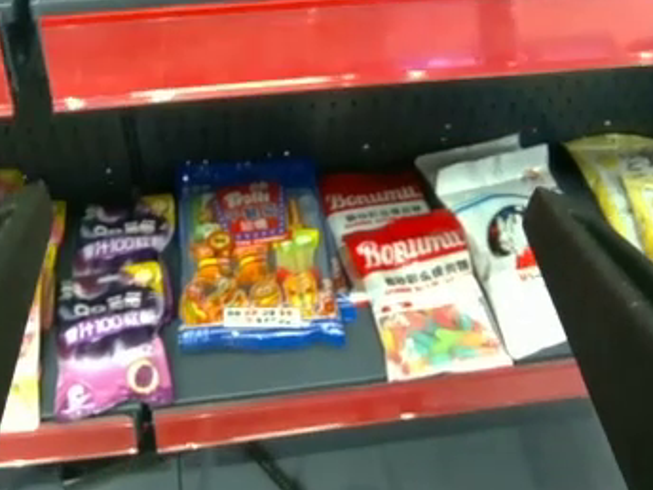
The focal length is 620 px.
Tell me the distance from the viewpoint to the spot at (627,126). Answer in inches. Maybe 33 inches.
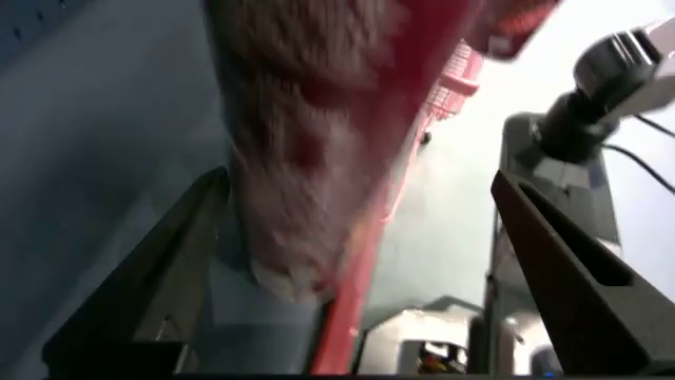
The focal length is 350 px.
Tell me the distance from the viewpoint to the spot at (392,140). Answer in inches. Maybe 4 inches.
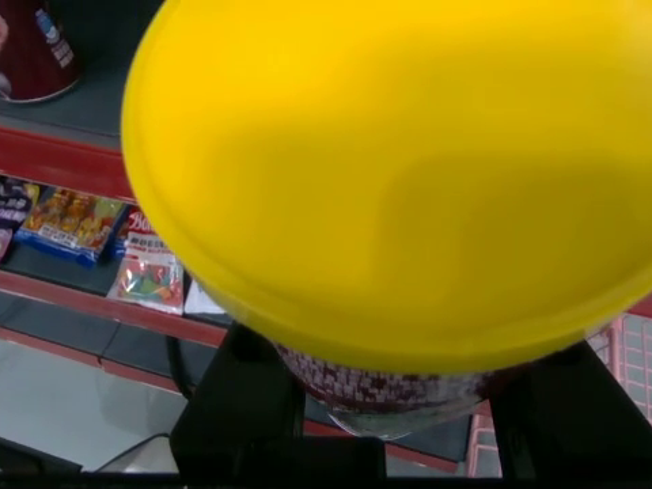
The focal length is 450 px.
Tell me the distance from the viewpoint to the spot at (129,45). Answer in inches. Maybe 14 inches.
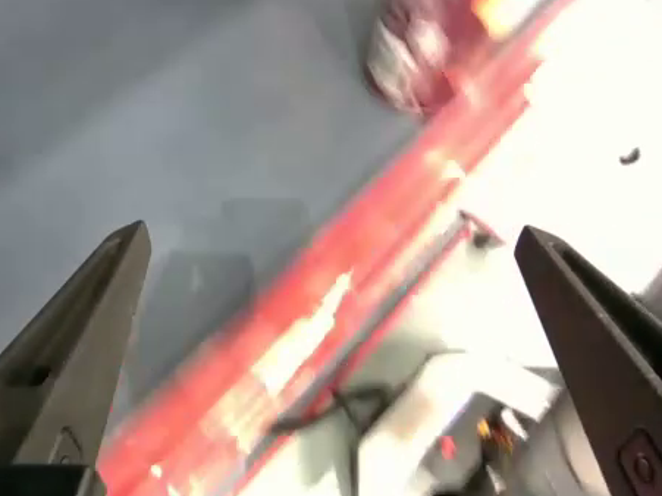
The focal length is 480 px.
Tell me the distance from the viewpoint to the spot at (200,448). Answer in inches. Maybe 9 inches.
